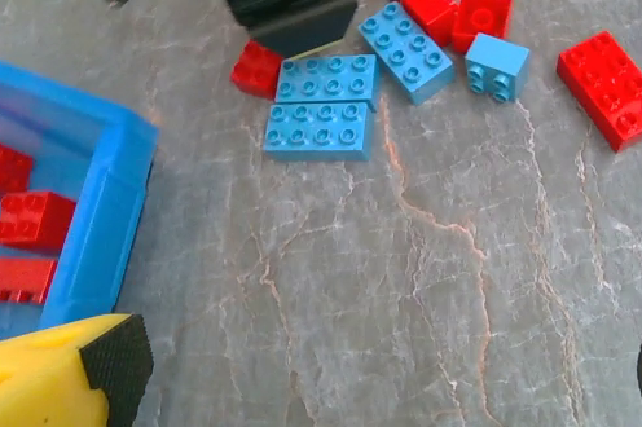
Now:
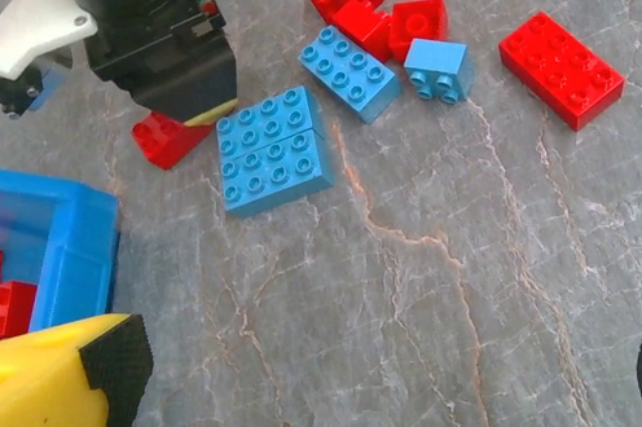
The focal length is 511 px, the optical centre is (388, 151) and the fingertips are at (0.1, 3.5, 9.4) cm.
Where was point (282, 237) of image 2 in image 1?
[314, 198]
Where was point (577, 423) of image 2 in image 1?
[569, 421]
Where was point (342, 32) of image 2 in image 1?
[407, 11]
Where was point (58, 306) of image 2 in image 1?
[95, 226]
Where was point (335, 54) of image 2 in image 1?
[397, 32]
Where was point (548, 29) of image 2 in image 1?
[610, 50]
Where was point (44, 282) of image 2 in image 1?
[84, 200]
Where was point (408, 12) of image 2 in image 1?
[475, 5]
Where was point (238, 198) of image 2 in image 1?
[278, 143]
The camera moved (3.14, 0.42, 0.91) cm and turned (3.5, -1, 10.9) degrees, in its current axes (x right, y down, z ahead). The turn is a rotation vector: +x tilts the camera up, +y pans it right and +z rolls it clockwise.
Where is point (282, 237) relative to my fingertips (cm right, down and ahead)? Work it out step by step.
Same point in image 1: (314, 198)
Lens distortion: small
With the camera's turn undone = (314, 198) rotated by (-3.5, 1, -10.9) degrees = (336, 242)
Shift in x = 336 − 282 = 54 px
Pixels from centre = 336 − 388 = -52 px
Depth = (focal length × move right − pixels from centre × move ahead) ÷ shift = (511 × 3.14 − (-52) × 0.91) ÷ 54 = (1604.54 − (-47.32)) ÷ 54 = 1651.86 ÷ 54 = 30.6 cm
Right of the camera = (x − centre x) × depth ÷ focal length = (282 − 388) × 30.6 ÷ 511 = -6.3 cm
Down from the camera = (y − centre y) × depth ÷ focal length = (237 − 151) × 30.6 ÷ 511 = 5.1 cm
Offset = (right, down, depth) − fingertips = (-6.3, 5.1, 30.6) − (0.1, 3.5, 9.4) = (-6.4, 1.6, 21.2) cm
Would the fingertips close on that exact spot? no
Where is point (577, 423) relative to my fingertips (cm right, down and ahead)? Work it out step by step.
Same point in image 1: (569, 421)
Lens distortion: small
With the camera's turn undone = (569, 421) rotated by (-3.5, 1, -10.9) degrees = (638, 422)
Shift in x = 638 − 577 = 61 px
Pixels from centre = 638 − 388 = 250 px
Depth = (focal length × move right − pixels from centre × move ahead) ÷ shift = (511 × 3.14 − 250 × 0.91) ÷ 61 = (1604.54 − 227.5) ÷ 61 = 1377.04 ÷ 61 = 22.6 cm
Right of the camera = (x − centre x) × depth ÷ focal length = (577 − 388) × 22.6 ÷ 511 = 8.4 cm
Down from the camera = (y − centre y) × depth ÷ focal length = (423 − 151) × 22.6 ÷ 511 = 12.0 cm
Offset = (right, down, depth) − fingertips = (8.4, 12.0, 22.6) − (0.1, 3.5, 9.4) = (8.3, 8.5, 13.2) cm
Would the fingertips close on that exact spot? no
